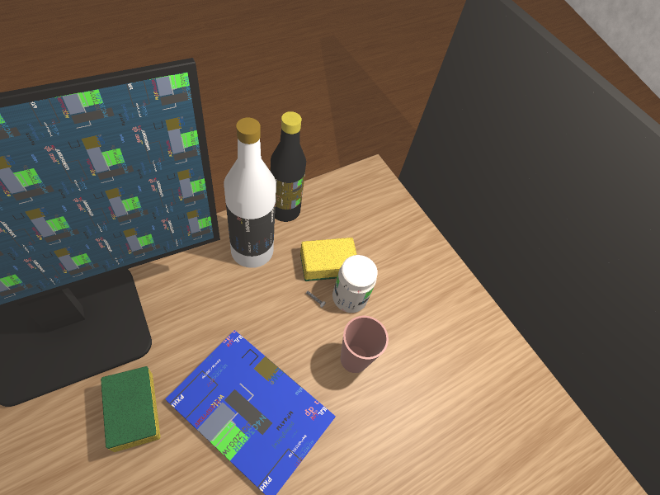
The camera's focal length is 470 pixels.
The camera sees the jar @ 355,283 at a depth of 71.9 cm.
How much farther the spot at pixel 220,197 is than the bottle @ 250,200 from the camera: 111.6 cm.
The distance from the camera to the cup @ 362,342 is 75.3 cm.
The book @ 252,412 is at a depth of 68.7 cm.
Going straight from the spot at pixel 220,197 to the jar @ 355,283 covers 118.0 cm.
The z-distance from the camera to the spot at pixel 272,228 is 76.3 cm.
The depth of the spot at pixel 308,344 is 76.4 cm.
From where the picture was taken, the spot at pixel 254,203 is about 66.9 cm away.
